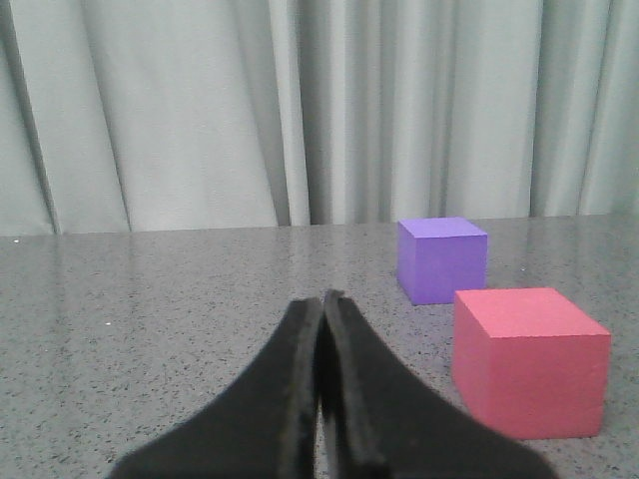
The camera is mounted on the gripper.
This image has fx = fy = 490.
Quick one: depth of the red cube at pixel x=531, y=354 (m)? roughly 0.242 m
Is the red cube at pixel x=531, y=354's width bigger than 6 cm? yes
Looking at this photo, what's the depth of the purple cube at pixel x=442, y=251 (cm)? roughly 40.4 cm
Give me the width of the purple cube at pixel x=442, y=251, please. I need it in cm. roughly 8.0 cm
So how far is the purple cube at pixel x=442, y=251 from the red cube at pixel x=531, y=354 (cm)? roughly 16.6 cm
